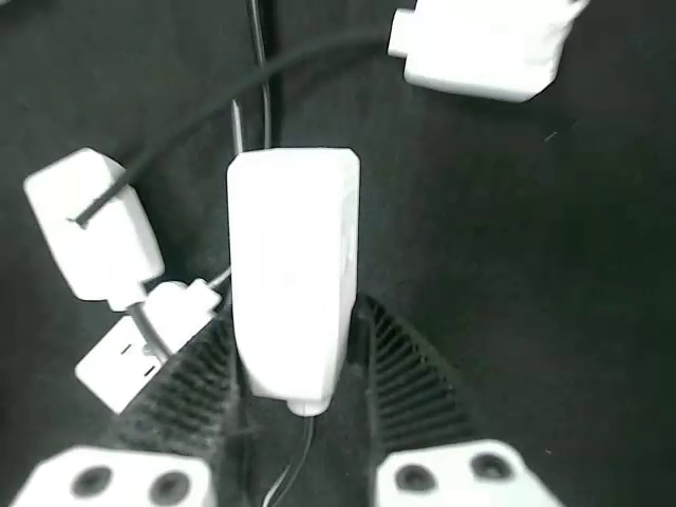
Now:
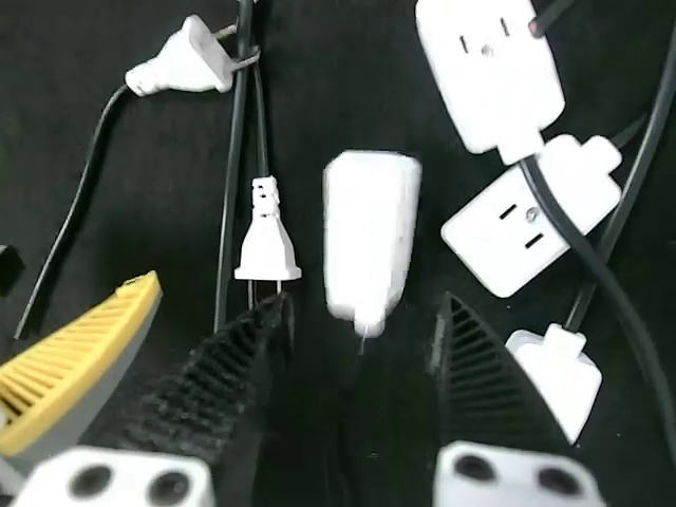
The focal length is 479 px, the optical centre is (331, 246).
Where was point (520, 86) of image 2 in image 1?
[115, 250]
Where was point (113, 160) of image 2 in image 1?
out of view
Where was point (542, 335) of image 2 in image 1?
hidden
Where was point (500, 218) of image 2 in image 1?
[121, 353]
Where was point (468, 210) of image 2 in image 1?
[95, 349]
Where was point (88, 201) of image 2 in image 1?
out of view
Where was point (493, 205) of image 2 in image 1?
[115, 344]
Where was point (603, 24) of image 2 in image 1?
[206, 189]
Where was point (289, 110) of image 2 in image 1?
out of view
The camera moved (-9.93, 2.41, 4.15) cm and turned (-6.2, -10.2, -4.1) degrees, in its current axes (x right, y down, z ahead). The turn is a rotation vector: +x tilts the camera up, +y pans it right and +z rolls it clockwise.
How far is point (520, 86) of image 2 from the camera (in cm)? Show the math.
Same point in image 1: (115, 250)
Lens distortion: small
Corrected for the turn = (115, 250) rotated by (6.2, 10.2, 4.1) degrees = (212, 188)
Shift in x = 212 - 520 = -308 px
Pixels from centre = 212 - 331 = -119 px
Depth = (focal length * move right - pixels from centre * move ahead) / shift = (479 * (-9.93) - (-119) * 4.15) / (-308) = (-4756.47 - (-493.85)) / (-308) = -4262.62 / (-308) = 13.8 cm
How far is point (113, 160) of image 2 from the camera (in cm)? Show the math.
Same point in image 1: out of view, so can't triangulate
Depth by eye ~ 19.8 cm
